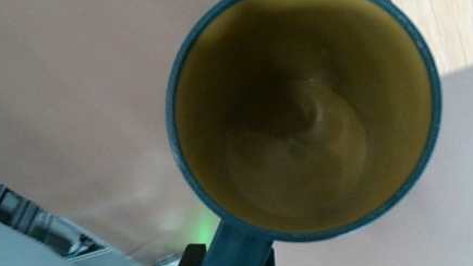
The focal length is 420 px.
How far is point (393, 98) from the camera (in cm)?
15.4
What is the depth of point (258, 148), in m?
0.223
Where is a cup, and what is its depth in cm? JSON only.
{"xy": [303, 91], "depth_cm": 21.6}
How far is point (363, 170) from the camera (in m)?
0.189
